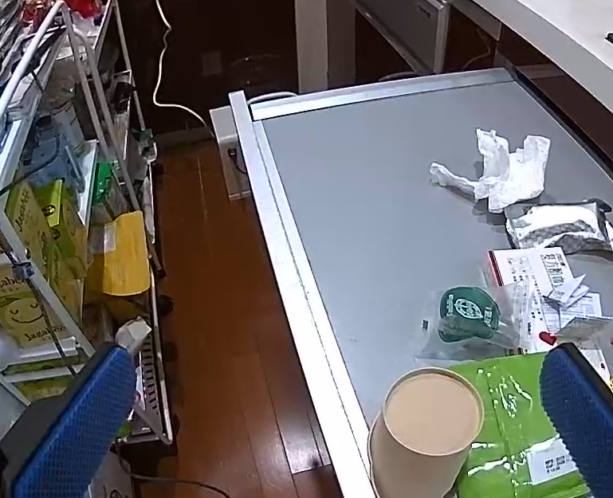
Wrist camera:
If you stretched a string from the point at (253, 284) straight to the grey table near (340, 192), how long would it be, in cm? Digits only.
85.8
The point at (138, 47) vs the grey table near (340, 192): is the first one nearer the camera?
nope
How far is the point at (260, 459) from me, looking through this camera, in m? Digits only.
0.984
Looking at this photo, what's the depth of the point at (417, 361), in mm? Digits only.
347
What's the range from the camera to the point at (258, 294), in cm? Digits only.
127.3
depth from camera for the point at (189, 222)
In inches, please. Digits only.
57.2
